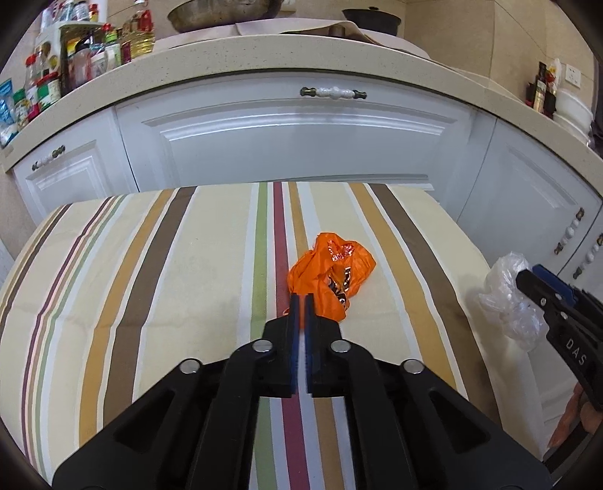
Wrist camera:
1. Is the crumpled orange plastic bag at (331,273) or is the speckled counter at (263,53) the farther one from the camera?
The speckled counter.
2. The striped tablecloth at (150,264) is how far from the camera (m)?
About 0.205 m.
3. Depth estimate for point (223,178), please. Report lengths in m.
About 0.417 m.
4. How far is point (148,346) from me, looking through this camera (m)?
About 0.143 m.
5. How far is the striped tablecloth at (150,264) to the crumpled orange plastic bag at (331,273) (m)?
About 0.185 m.
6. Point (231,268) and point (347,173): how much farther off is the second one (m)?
About 0.268 m.
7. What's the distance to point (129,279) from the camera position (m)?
About 0.188 m.
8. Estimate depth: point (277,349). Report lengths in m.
About 0.080 m.
